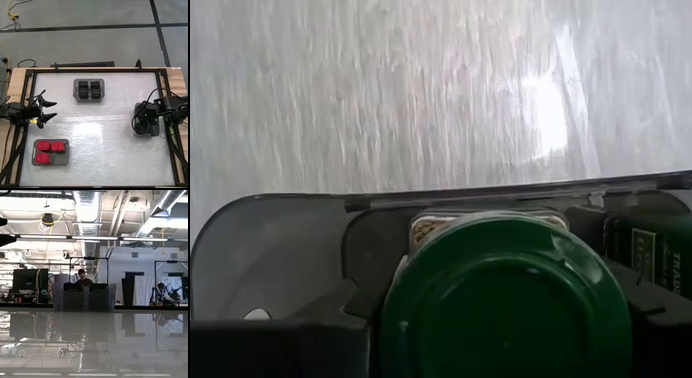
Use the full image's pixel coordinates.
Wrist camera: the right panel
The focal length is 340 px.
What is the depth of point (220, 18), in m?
0.192
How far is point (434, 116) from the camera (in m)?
0.176
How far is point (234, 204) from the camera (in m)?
0.186
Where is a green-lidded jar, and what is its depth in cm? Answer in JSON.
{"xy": [507, 304], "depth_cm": 6.0}
